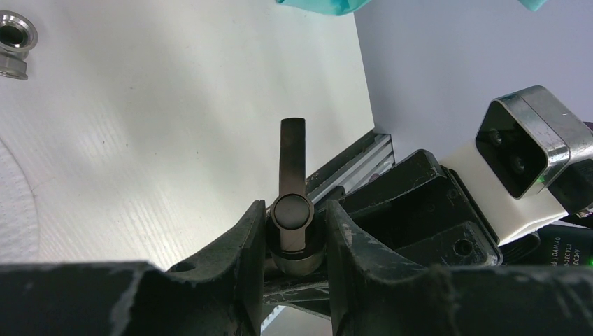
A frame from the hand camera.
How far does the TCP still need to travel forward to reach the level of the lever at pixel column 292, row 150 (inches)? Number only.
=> 0.9
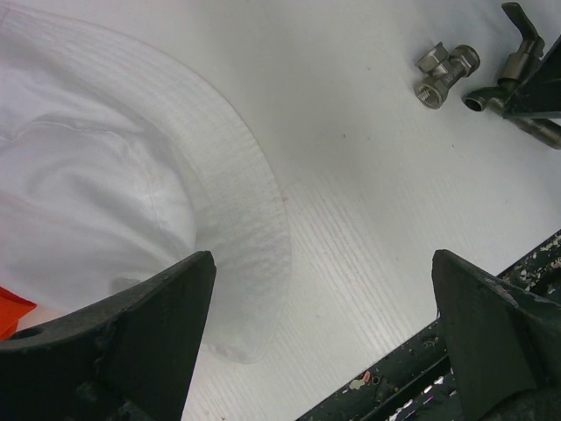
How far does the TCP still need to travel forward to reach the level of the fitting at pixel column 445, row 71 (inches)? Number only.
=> 7.9
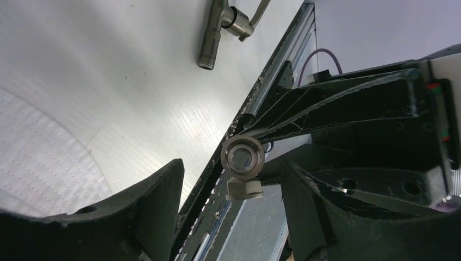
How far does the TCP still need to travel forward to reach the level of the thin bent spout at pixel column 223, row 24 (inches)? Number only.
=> 8.0
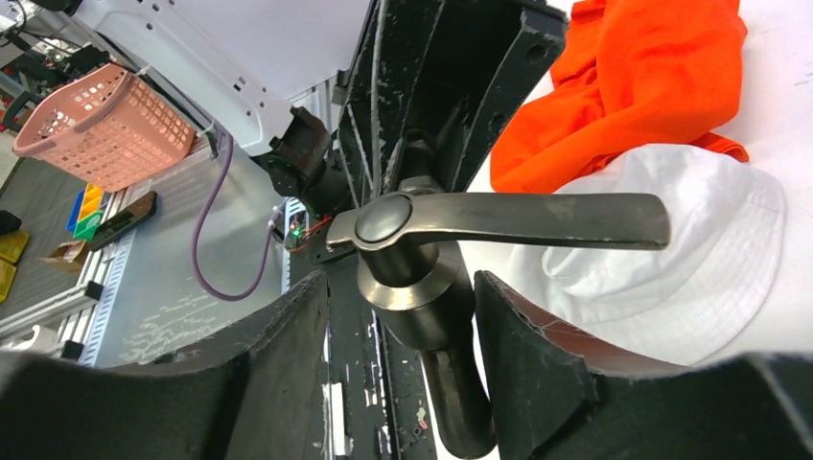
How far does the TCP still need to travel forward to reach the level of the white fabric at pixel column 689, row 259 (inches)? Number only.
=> 4.5
